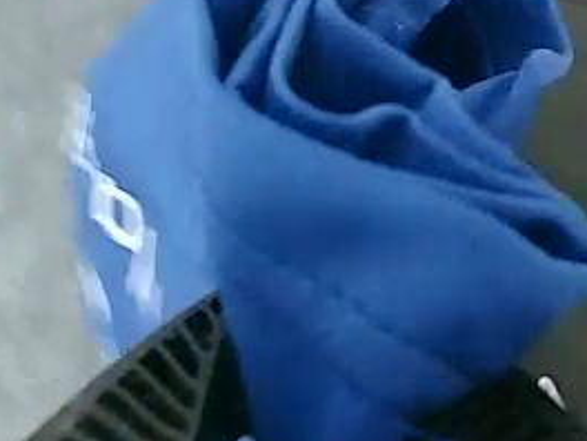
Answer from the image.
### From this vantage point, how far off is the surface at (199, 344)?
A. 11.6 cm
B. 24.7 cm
A. 11.6 cm

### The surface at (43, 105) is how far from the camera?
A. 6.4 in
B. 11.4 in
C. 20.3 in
B. 11.4 in

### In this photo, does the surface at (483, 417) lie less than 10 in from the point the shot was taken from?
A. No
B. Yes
B. Yes

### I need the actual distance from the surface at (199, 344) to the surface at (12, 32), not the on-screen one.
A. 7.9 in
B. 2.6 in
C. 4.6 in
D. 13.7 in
A. 7.9 in

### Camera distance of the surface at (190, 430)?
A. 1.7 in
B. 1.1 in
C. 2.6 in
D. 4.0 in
D. 4.0 in

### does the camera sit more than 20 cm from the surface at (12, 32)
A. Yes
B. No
A. Yes

